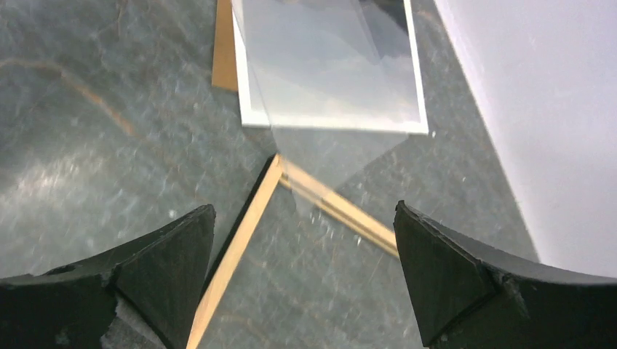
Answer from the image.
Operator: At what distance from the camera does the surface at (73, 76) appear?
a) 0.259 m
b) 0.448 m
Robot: a
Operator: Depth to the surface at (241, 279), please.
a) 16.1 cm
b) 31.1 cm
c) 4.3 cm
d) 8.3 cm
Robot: b
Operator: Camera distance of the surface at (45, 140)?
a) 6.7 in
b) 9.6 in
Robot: b
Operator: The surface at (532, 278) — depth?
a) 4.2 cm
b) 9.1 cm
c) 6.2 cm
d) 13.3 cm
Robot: c
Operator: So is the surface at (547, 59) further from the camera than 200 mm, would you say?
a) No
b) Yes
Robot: b
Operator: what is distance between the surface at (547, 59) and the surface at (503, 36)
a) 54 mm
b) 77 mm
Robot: b
